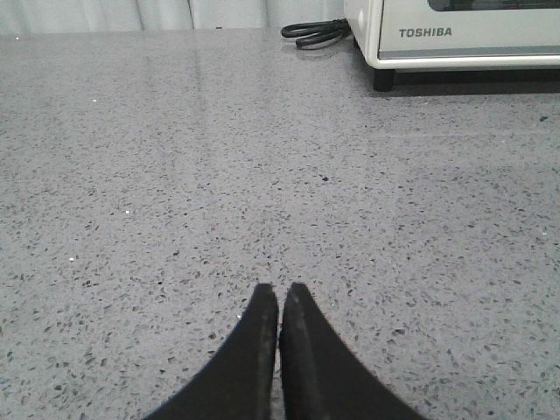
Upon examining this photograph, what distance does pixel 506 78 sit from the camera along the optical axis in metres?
0.379

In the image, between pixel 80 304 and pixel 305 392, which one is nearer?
pixel 305 392

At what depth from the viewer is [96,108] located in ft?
1.234

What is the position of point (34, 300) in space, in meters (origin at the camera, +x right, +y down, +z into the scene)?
(-0.107, 0.047, 0.190)

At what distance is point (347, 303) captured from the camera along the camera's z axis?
182 mm

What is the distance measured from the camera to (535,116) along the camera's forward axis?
32.5 cm

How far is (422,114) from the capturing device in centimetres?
33.8

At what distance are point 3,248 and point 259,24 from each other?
48.3cm

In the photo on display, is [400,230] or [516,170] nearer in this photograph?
[400,230]

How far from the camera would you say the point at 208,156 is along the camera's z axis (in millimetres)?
295

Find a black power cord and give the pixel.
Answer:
(315,33)

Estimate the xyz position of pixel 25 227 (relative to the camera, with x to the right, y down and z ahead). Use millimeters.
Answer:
(-137, 19, 234)

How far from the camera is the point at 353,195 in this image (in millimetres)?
249

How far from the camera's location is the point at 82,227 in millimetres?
232

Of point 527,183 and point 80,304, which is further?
point 527,183

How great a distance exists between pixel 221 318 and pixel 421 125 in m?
0.219

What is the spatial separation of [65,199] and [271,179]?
12.2 centimetres

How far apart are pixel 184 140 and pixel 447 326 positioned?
8.67 inches
